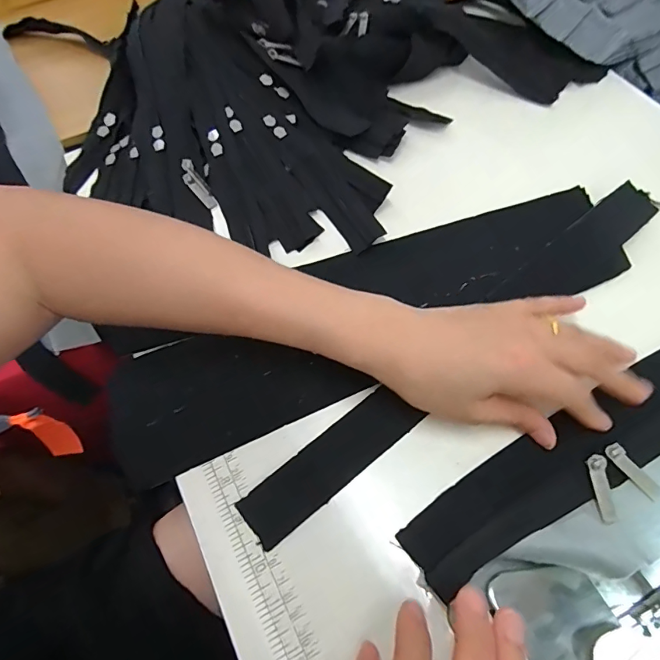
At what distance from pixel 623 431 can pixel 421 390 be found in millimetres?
138

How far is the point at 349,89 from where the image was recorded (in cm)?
43.9

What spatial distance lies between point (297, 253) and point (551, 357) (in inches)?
8.39

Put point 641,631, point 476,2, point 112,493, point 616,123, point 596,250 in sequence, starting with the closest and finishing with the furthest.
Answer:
point 641,631 → point 596,250 → point 616,123 → point 476,2 → point 112,493

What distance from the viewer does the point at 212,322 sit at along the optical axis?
10.83 inches

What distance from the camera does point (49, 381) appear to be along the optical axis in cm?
52.9

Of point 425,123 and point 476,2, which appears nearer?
point 425,123

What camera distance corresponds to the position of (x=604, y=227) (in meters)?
0.340

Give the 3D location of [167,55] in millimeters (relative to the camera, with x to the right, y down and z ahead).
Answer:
(-160, -272, 457)

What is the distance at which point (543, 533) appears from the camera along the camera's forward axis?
0.820 ft

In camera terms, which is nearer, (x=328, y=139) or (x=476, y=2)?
(x=328, y=139)

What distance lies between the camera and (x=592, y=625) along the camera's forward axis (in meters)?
0.236

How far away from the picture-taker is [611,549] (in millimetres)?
242

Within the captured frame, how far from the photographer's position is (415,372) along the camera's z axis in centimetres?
25.9

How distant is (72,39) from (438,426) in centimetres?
63.5

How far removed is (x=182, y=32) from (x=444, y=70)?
10.64 inches

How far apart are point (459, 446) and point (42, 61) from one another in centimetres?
64.9

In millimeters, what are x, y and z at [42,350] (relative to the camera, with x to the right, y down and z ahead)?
(-315, 23, 518)

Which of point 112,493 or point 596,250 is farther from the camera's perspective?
point 112,493

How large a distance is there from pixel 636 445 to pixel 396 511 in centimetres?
15.7

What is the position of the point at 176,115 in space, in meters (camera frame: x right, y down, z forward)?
(-0.141, -0.198, 0.427)

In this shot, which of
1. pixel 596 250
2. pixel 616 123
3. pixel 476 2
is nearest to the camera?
pixel 596 250

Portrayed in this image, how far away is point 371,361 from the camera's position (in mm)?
264
